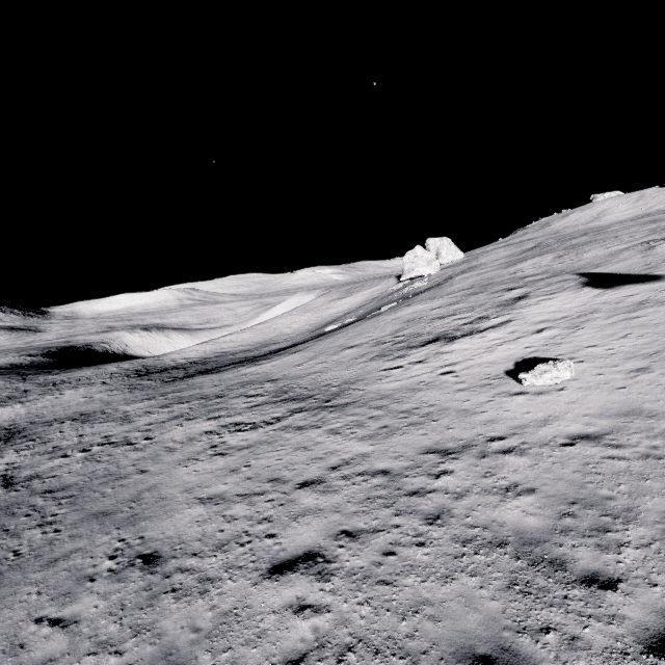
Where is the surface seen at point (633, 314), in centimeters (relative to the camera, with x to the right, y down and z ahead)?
(1436, -87, 1588)

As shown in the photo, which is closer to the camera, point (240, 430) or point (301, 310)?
point (240, 430)

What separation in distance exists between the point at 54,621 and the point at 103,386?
4313 centimetres

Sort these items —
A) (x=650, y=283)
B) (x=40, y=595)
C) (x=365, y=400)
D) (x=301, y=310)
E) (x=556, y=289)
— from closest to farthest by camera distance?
(x=40, y=595) → (x=365, y=400) → (x=650, y=283) → (x=556, y=289) → (x=301, y=310)

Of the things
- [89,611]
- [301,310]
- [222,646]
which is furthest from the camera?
[301,310]

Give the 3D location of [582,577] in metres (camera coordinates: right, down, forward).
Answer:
(4.62, 4.52, 6.15)

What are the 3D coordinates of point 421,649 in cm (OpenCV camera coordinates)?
(152, 543, 569)

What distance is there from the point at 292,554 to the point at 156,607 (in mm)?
3318

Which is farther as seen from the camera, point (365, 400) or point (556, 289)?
point (556, 289)

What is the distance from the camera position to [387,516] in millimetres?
8797

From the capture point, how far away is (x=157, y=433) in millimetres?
19781

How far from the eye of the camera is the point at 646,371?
11578 mm

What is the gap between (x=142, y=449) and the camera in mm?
17875

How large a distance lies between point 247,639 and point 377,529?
11.7 feet

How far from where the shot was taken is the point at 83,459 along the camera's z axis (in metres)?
18.2

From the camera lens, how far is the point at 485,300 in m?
26.0

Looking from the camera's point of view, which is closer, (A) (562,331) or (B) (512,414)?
(B) (512,414)

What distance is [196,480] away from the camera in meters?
13.2

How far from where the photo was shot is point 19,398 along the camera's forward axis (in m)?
44.1

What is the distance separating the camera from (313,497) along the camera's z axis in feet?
34.0

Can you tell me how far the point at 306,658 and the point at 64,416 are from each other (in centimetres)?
3447

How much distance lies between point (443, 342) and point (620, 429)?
453 inches

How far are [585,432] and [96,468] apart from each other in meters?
20.9
